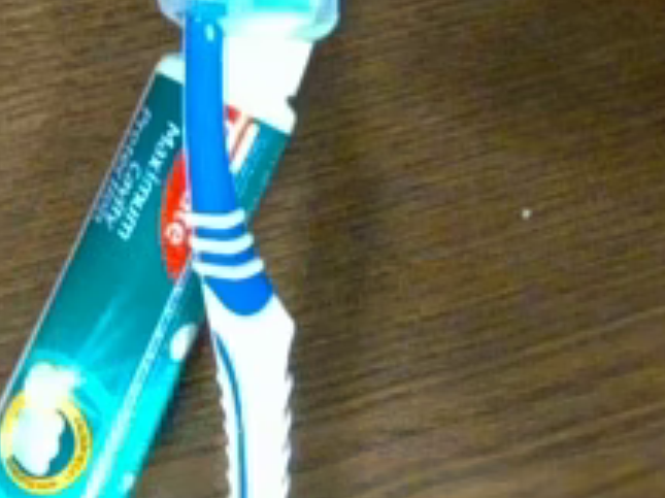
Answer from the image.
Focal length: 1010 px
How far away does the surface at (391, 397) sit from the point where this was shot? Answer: Approximately 16.0 centimeters.
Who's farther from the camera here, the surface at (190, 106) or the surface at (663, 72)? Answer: The surface at (663, 72).
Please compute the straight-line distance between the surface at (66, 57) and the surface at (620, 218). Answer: Approximately 9.2 centimeters.
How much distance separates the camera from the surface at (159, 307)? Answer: Approximately 14.1 centimeters.
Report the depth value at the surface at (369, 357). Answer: Approximately 16.0 centimeters.
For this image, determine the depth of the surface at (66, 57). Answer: Approximately 16.1 centimeters.
